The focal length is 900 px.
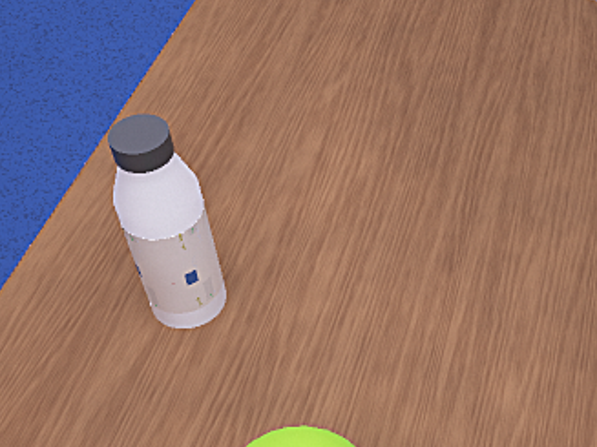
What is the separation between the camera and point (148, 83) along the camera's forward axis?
711mm

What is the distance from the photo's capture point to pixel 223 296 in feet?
1.815

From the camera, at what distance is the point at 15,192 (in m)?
1.998

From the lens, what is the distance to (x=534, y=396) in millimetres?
489

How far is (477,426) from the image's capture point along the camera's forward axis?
1.576 ft
